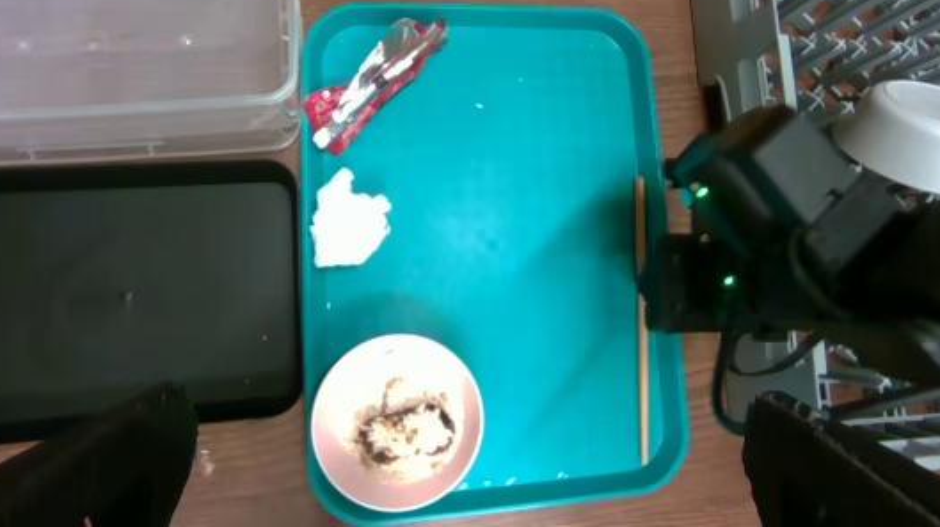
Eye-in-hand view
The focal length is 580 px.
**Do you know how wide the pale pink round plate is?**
12.0 centimetres

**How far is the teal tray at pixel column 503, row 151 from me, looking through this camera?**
49.7 centimetres

